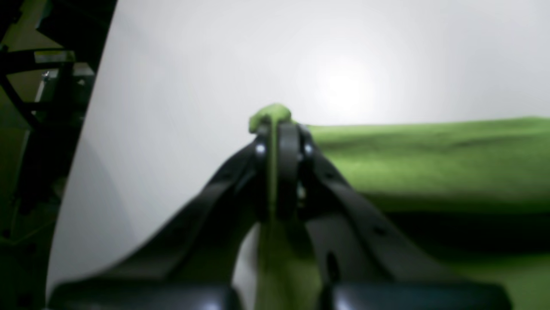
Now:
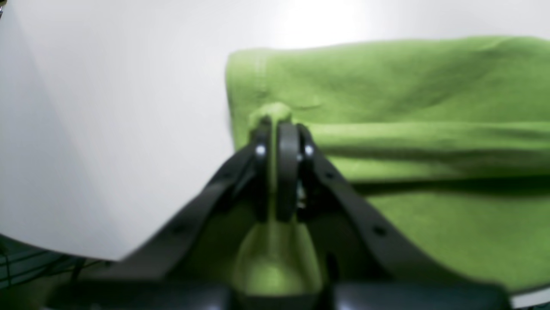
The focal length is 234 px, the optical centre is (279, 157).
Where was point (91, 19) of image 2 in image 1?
[156, 169]
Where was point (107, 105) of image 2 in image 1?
hidden
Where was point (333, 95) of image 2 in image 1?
hidden
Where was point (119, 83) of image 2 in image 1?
hidden
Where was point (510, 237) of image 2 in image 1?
out of view
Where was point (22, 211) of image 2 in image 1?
out of view
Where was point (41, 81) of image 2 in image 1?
[115, 217]
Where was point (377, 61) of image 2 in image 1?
hidden
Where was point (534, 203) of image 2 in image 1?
out of view
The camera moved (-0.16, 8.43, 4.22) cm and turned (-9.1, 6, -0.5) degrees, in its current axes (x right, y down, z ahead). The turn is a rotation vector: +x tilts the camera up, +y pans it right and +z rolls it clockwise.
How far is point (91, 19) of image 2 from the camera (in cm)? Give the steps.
Same point in image 1: (156, 169)
Lens distortion: small
Without the rotation = (156, 169) rotated by (9.1, -6, 0.5) degrees = (122, 130)
Parallax in y = 130 - 19 = 111 px
Pixels from centre = 130 - 157 = -27 px
Depth = (focal length · move down - pixels from centre · move ahead) / parallax = (234 · 8.43 - (-27) · 4.22) / 111 = (1972.62 - (-113.94)) / 111 = 2086.56 / 111 = 18.8 cm
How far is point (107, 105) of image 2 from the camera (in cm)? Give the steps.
Same point in image 1: hidden, so can't triangulate
Estimated depth ≈ 17.6 cm
